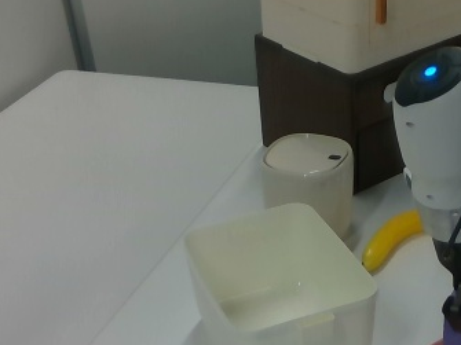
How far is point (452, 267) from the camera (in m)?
0.879
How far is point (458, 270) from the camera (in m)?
0.876
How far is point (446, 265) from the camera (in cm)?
88.5
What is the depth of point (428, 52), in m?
0.758
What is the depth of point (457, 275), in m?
0.884
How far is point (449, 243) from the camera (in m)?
0.858
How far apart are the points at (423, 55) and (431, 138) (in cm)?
7.8
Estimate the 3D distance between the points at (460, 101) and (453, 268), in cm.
21.1
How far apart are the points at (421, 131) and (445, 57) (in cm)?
6.8
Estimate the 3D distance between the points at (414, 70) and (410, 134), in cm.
5.6
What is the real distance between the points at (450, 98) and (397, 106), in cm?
5.3
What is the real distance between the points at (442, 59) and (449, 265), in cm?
23.0
